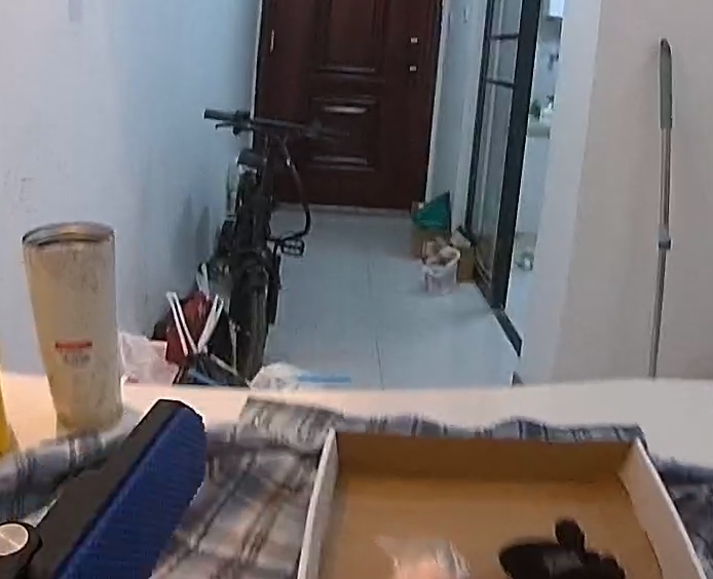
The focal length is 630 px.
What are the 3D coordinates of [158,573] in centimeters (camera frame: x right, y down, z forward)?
(-13.5, 18.7, 37.3)

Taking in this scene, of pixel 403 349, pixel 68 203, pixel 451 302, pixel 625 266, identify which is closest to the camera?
pixel 68 203

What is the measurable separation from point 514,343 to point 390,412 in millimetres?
1988

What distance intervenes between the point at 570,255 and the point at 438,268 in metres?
1.429

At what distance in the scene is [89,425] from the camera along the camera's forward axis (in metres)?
0.520

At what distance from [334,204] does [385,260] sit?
42.32 inches

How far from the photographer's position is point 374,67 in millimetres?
4016

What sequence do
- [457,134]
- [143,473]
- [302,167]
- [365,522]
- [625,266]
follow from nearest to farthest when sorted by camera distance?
[143,473]
[365,522]
[625,266]
[457,134]
[302,167]

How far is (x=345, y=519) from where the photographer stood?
0.434 m

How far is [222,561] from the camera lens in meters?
0.393

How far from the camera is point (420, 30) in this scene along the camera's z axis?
393.4 centimetres

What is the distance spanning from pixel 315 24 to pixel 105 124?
2.723m

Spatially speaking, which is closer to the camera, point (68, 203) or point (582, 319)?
point (68, 203)

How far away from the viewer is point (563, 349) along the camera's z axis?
5.651 feet

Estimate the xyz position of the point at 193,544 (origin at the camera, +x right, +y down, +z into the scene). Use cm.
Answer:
(-11.7, 17.6, 40.3)

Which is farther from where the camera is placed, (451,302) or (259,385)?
(451,302)

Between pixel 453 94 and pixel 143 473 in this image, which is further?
pixel 453 94

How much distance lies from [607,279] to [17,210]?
1.469m

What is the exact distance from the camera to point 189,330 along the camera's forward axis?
1.709 m

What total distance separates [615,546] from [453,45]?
370.1cm

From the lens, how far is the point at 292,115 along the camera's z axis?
410.6 cm

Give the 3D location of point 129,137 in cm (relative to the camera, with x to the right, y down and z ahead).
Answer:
(-68.8, -43.2, 176.4)

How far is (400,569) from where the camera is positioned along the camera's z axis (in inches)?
13.27
